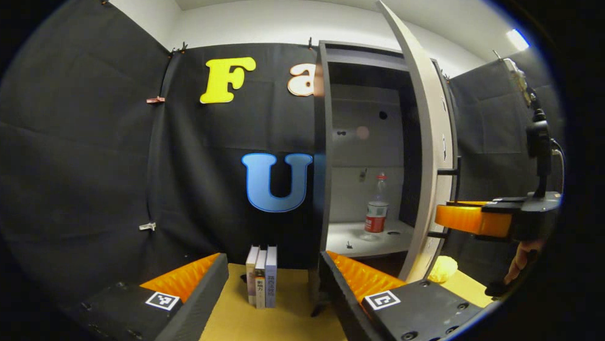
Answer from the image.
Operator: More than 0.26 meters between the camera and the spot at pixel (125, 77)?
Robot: Yep
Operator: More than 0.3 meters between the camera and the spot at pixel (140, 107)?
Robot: Yep
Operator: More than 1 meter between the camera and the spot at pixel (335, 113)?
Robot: Nope
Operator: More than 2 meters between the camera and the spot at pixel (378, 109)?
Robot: Nope
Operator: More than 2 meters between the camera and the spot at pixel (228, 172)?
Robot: Nope
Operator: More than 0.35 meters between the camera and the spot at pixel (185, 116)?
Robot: Yep
